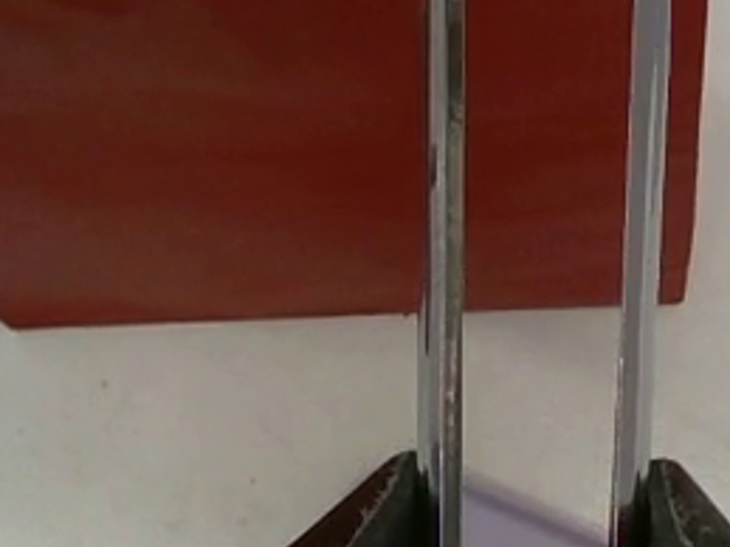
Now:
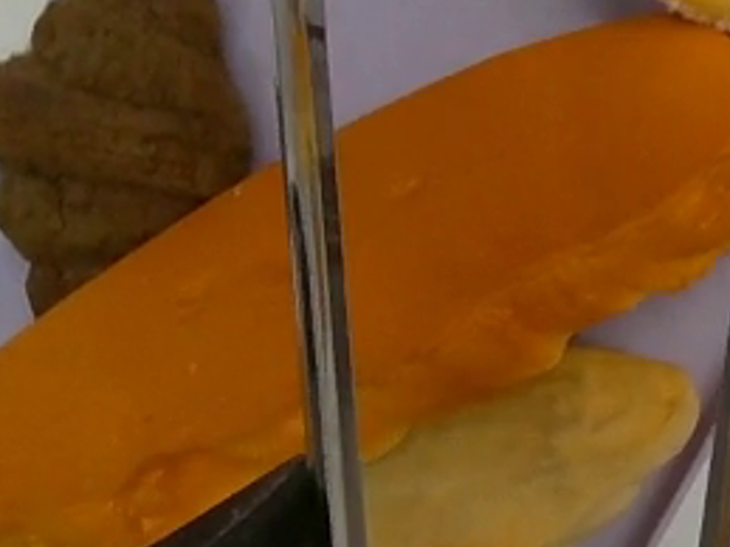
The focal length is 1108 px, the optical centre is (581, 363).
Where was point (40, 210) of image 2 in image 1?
out of view
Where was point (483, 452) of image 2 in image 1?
out of view
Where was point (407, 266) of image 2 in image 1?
out of view
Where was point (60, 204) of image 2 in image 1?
out of view
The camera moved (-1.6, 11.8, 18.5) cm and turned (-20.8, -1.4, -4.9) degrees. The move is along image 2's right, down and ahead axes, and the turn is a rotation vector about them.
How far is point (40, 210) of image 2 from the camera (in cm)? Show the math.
In image 1: out of view, so can't triangulate
Depth by eye ≈ 27.9 cm
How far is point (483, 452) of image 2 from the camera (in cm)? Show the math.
In image 1: out of view, so can't triangulate
Depth by eye ≈ 26.8 cm
